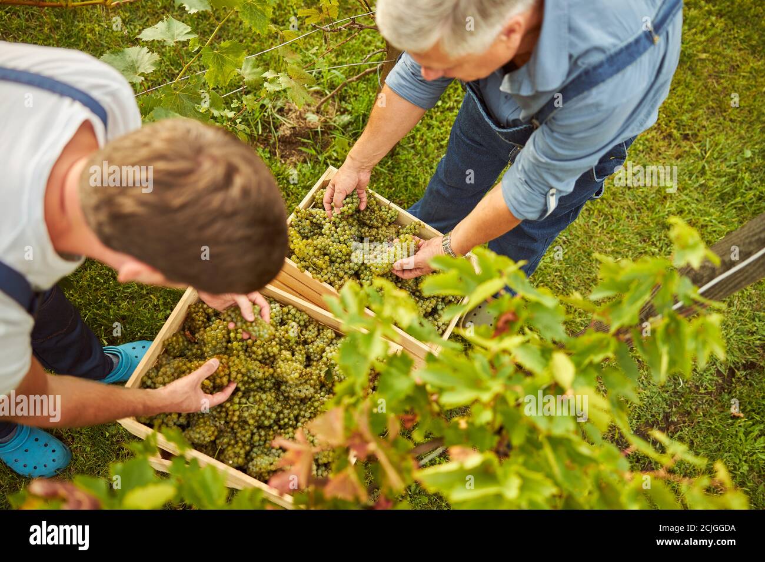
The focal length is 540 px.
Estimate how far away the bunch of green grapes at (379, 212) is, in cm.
269.1
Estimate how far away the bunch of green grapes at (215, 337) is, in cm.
223.2
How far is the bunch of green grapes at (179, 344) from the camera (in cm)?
225.2
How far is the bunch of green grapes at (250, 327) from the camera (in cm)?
223.4
